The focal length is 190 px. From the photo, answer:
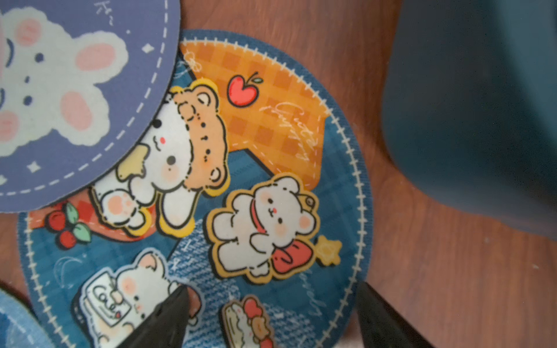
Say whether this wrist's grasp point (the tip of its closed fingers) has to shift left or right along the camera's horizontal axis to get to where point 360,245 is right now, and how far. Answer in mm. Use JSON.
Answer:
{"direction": "right", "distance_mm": 42}

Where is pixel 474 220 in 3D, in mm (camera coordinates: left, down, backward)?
(-99, 20, -96)

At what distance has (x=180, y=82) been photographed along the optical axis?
10.2 centimetres

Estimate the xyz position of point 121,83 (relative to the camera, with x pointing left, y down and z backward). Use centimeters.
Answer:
(7.9, -4.5, -10.0)

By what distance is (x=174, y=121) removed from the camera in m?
0.10

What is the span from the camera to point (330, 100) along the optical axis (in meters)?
0.10

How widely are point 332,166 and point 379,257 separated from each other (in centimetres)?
4.8

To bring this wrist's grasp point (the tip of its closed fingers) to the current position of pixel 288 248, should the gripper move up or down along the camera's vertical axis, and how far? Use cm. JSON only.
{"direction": "up", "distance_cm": 1.8}

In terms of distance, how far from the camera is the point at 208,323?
0.10m

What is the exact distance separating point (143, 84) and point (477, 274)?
7.42 inches

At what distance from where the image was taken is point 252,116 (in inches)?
3.94

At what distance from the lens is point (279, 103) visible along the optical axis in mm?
100

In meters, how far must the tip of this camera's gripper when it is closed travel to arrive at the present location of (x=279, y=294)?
0.004

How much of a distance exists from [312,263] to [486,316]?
3.42 inches

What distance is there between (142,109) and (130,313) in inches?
3.76

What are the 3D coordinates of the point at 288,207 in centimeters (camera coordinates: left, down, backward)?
(-0.7, 1.4, -9.8)

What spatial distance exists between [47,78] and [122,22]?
4.8cm

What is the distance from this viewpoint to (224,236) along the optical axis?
0.10m

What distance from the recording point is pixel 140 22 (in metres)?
0.10

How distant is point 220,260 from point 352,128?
91 mm

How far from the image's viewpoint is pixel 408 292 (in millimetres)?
95

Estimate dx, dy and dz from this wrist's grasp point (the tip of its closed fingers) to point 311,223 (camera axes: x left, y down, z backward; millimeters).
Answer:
(-18, -29, -2)
